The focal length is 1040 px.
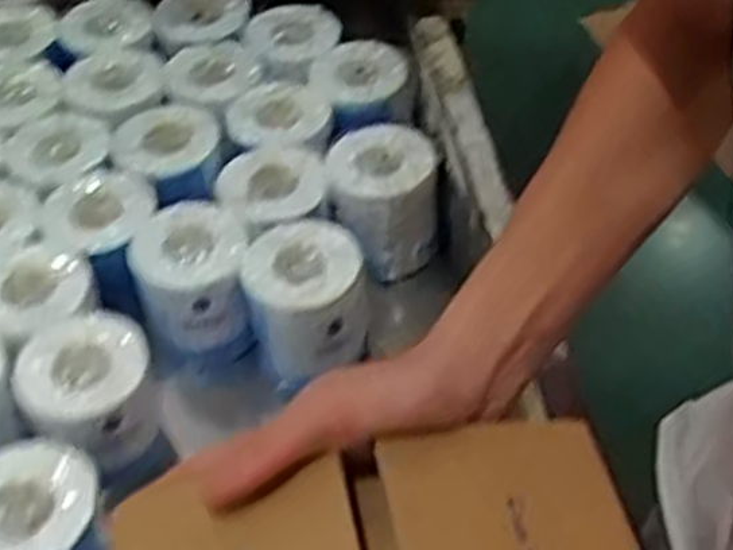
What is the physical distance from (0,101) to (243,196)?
0.26 meters

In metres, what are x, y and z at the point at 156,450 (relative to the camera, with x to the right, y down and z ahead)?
(-0.164, 0.138, 0.814)

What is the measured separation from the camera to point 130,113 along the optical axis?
3.070ft

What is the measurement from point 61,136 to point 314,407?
57.9cm

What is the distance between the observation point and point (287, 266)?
809mm

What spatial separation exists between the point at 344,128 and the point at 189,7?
0.23 metres

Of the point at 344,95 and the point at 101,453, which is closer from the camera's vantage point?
the point at 101,453

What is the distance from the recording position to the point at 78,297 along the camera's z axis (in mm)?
800

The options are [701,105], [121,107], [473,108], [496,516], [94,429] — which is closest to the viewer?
[496,516]

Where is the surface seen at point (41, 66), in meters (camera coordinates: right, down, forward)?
(-0.304, -0.194, 0.971)

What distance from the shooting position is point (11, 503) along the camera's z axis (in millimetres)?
684

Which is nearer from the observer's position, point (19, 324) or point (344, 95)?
point (19, 324)

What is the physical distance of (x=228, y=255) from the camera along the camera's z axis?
820 mm

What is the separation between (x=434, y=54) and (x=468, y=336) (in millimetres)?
507

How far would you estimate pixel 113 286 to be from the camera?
81.7cm

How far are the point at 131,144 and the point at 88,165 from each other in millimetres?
41

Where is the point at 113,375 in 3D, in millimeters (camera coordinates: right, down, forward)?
(-182, 72, 751)

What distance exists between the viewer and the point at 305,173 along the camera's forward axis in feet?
2.90

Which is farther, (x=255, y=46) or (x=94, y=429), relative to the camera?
(x=255, y=46)

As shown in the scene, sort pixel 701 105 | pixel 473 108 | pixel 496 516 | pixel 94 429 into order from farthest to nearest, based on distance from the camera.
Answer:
1. pixel 473 108
2. pixel 94 429
3. pixel 701 105
4. pixel 496 516

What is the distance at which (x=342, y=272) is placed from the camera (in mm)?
808

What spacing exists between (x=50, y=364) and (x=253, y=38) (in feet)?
1.34

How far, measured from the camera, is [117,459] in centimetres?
77.5
